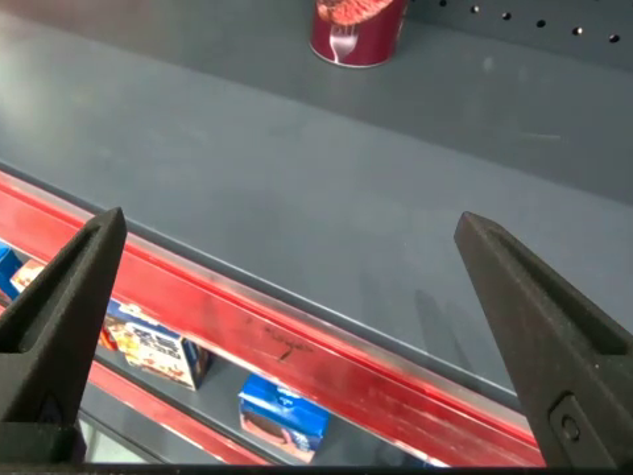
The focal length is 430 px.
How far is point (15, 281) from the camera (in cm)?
61.3
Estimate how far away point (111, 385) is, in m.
0.581
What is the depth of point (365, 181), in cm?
28.5
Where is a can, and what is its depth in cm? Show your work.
Position in the image: (358, 25)
Edge pixels: (311, 33), (398, 33)
Size in the image = 398 − 311 = 87 px
True size ≈ 6.9 cm
Depth = focal length × true size / size in the image = 430 × 6.9 / 87 = 34.1 cm
